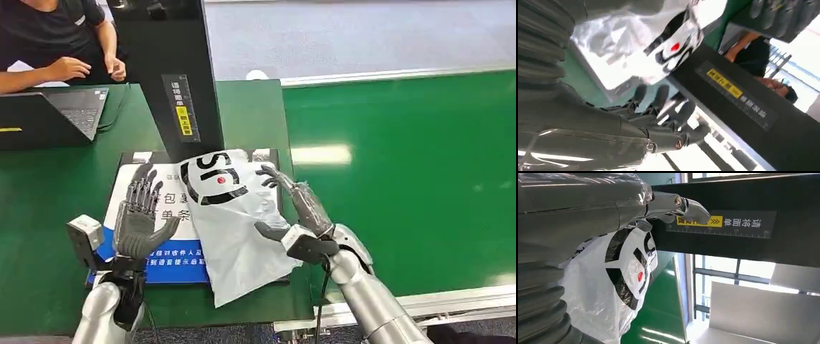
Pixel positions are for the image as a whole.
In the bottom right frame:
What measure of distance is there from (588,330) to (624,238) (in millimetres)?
154

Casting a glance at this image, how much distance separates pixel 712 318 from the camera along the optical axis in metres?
1.923

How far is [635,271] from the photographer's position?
280mm

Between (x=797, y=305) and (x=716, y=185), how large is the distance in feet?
6.260

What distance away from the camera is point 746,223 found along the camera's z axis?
0.265 metres

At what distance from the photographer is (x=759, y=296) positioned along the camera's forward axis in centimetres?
168.8

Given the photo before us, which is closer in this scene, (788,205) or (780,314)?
(788,205)

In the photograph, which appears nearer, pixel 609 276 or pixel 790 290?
pixel 609 276

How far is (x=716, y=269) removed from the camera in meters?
2.056

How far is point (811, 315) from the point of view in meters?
1.553

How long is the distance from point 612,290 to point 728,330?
78.53 inches

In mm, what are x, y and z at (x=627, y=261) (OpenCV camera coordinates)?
(-77, 3, 266)

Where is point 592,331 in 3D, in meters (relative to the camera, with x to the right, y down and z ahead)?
(-0.115, 0.106, 0.220)

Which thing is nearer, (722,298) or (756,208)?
(756,208)

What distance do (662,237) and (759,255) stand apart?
203 mm

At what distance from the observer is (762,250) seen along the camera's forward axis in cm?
27.4

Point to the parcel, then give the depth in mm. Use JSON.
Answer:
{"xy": [614, 290], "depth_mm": 244}

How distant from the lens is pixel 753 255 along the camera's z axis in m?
0.286
